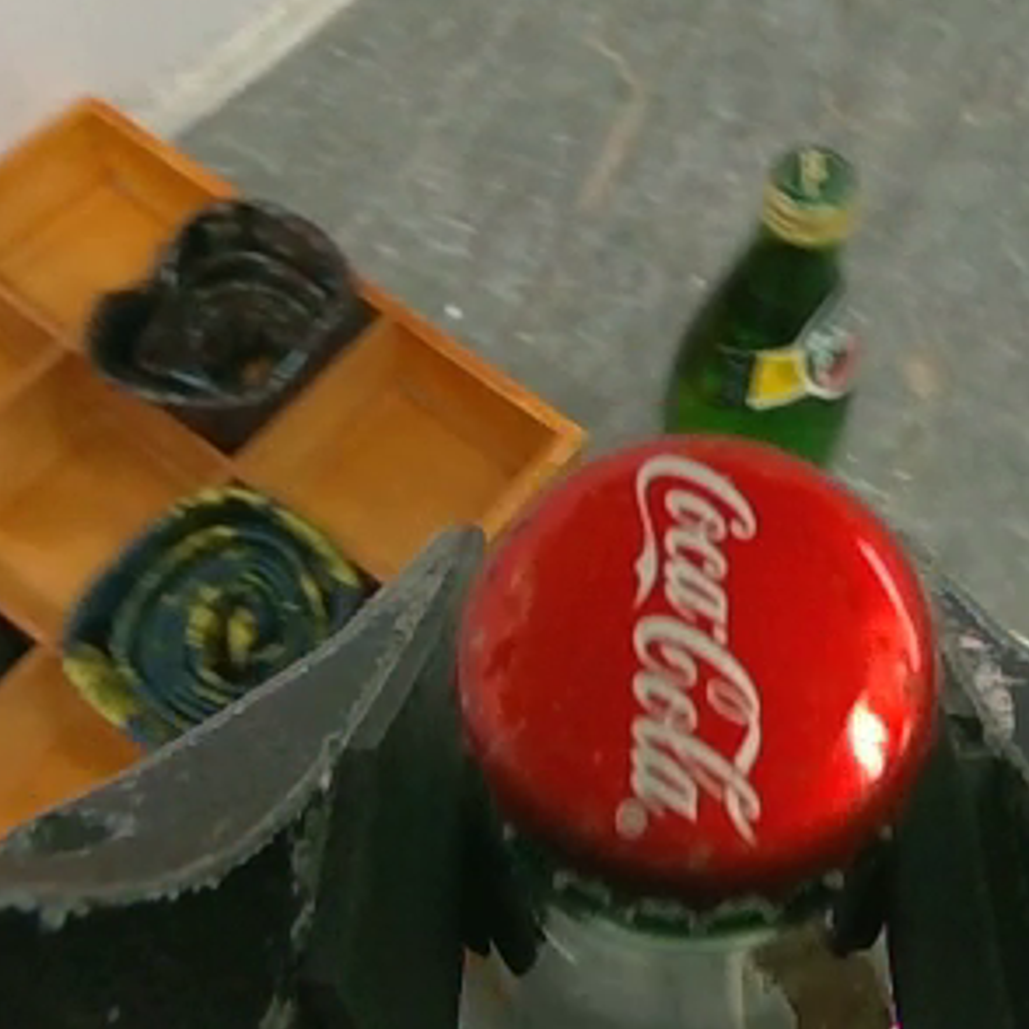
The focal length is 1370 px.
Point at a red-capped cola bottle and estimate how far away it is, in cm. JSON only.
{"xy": [698, 642], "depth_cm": 9.2}
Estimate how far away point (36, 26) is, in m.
0.542
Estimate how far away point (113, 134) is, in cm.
56.5
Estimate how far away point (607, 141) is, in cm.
64.1
